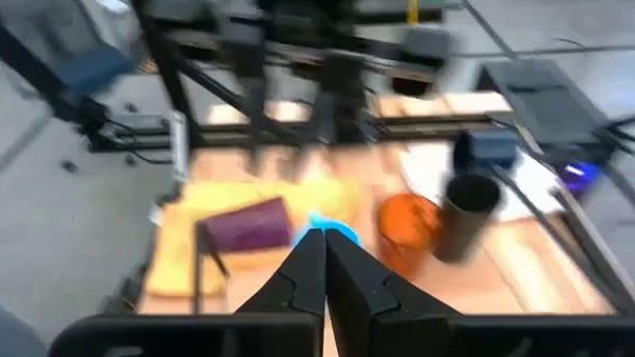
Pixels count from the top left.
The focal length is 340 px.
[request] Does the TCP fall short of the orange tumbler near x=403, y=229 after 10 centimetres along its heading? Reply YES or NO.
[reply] YES
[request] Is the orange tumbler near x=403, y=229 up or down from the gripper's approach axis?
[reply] down
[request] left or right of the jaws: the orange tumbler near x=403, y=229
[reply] right
